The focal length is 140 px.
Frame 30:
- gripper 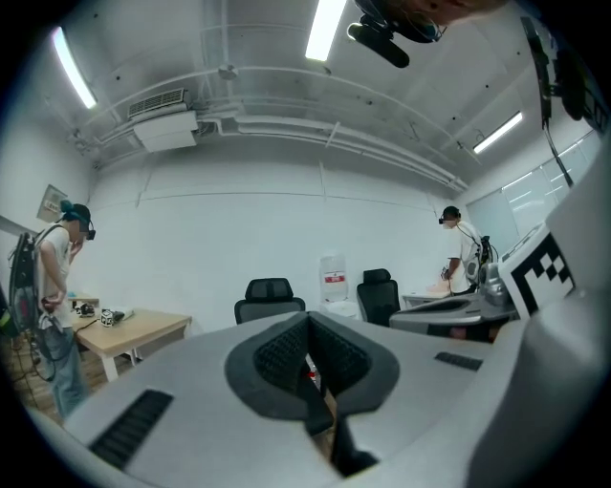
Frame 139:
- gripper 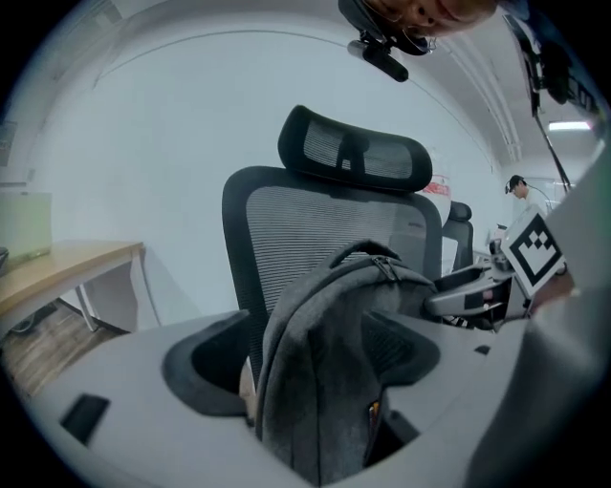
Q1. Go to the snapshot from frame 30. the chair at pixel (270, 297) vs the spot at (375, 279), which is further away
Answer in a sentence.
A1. Of the two, the chair at pixel (270, 297) and the spot at (375, 279), the farther is the spot at (375, 279).

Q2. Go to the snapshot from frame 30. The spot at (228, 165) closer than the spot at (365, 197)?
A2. yes

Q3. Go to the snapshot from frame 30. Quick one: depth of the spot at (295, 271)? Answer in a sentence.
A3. The scene depth at the spot at (295, 271) is 1.46 m.

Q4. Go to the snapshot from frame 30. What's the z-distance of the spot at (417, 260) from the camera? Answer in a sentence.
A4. Looking through the camera, the spot at (417, 260) is about 1.85 m away.

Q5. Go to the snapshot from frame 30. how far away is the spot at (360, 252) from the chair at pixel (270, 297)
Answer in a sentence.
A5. The segment joining the chair at pixel (270, 297) and the spot at (360, 252) has a length of 1.16 m.

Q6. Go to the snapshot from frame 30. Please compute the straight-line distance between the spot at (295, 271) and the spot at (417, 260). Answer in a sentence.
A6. The spot at (295, 271) and the spot at (417, 260) sit about 1.82 m from each other.

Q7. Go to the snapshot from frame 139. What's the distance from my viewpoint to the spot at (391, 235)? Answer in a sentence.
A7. The estimated depth of the spot at (391, 235) from the camera is 0.31 m.

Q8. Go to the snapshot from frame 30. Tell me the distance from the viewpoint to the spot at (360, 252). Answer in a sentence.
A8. Relative to the camera, the spot at (360, 252) sits at a depth of 1.66 m.

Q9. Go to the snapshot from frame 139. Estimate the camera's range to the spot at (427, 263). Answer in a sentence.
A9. The scene depth at the spot at (427, 263) is 0.31 m.

